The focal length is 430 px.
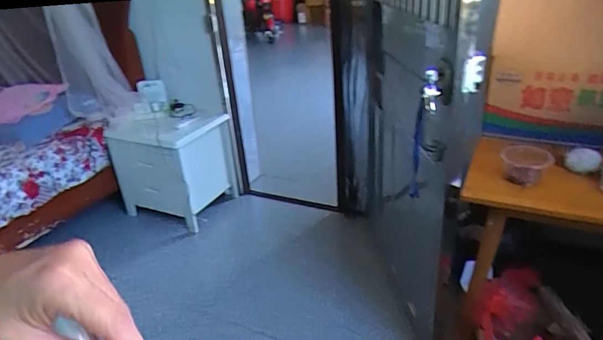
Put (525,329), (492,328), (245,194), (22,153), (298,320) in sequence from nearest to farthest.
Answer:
(525,329), (492,328), (298,320), (22,153), (245,194)

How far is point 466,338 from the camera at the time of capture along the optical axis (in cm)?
127.8

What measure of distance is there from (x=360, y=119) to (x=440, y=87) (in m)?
1.706

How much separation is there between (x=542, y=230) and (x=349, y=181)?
111.6 centimetres

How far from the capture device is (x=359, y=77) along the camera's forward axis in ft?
8.261

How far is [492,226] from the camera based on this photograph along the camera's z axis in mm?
1171

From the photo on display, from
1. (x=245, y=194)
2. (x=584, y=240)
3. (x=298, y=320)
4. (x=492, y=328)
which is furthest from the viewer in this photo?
(x=245, y=194)

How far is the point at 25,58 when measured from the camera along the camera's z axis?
2.028 meters

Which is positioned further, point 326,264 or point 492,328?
point 326,264

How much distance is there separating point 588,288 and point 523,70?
0.771 metres

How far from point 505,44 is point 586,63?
216 mm

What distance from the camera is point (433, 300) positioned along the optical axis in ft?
4.864

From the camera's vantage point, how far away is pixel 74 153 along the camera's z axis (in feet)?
6.085

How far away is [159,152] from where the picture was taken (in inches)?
73.11

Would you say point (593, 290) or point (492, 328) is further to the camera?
point (593, 290)

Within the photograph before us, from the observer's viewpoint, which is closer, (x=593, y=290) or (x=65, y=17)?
(x=593, y=290)

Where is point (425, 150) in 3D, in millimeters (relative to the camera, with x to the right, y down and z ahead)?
(337, -52, 1160)

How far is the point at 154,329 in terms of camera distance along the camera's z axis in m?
1.563

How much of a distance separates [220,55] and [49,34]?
81.2cm

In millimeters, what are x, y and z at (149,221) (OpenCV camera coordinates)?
(-742, 250, 2087)

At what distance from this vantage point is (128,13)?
159.4cm

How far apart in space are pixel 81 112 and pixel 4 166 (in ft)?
1.224

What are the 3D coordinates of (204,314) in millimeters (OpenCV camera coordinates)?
(-368, 551, 1627)
